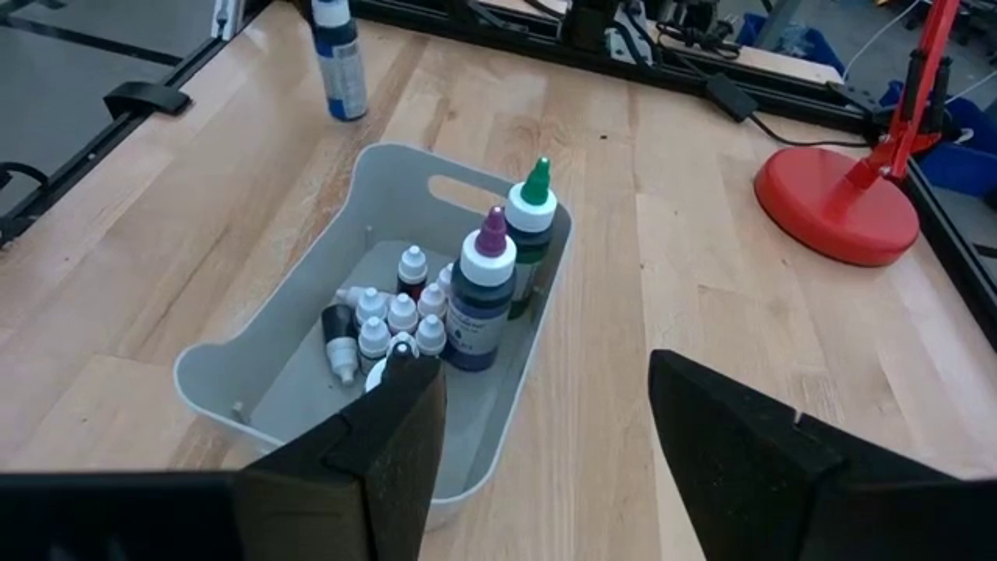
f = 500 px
Which way should a wrist camera swing, left or right, to re-center its view from the green-tipped bottle at [531, 203] to the blue bottle at [337, 45]?
Left
If a box is put right beside the green-tipped bottle at [531, 203] on its left-hand side in the picture, is it horizontally closer to the blue bottle at [337, 45] than the green-tipped bottle at [531, 203] is?
Yes
If you cropped rows off the bottom of the photo one at a time, which of the blue bottle at [337, 45] or the green-tipped bottle at [531, 203] would disappear first?
The green-tipped bottle
